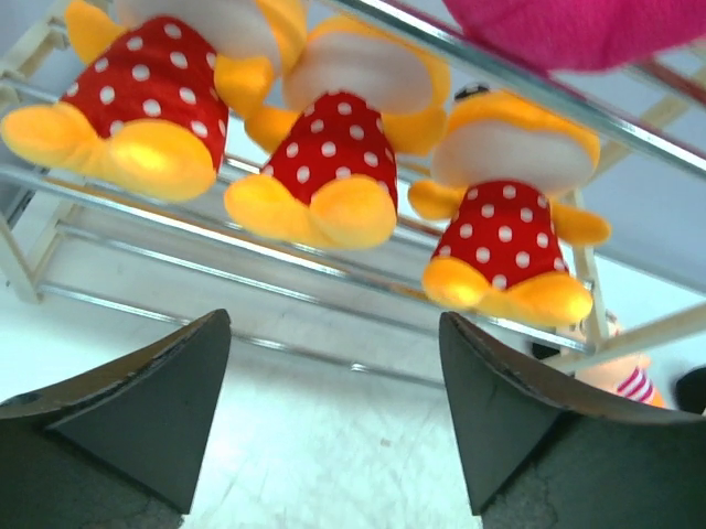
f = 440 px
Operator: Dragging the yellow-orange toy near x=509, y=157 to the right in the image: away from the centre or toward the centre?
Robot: away from the centre
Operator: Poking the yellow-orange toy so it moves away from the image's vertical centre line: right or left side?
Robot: left
